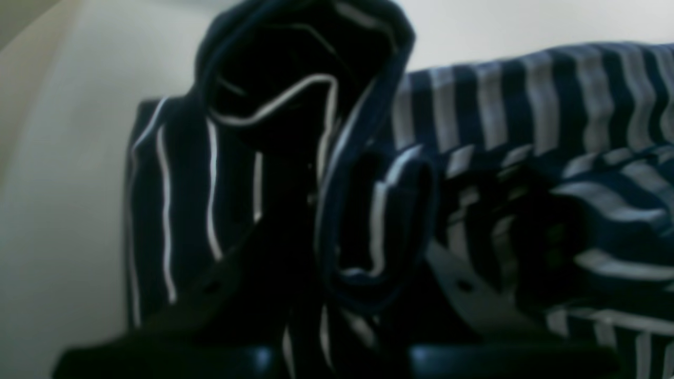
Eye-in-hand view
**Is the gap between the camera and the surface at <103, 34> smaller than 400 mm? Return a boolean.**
True

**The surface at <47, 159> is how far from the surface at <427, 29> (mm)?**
About 276 mm, straight-line.

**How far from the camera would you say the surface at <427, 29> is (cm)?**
The depth is 20.0 cm.

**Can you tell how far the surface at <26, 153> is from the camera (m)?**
Approximately 0.193 m.

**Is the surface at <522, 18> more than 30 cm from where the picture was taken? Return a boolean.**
False

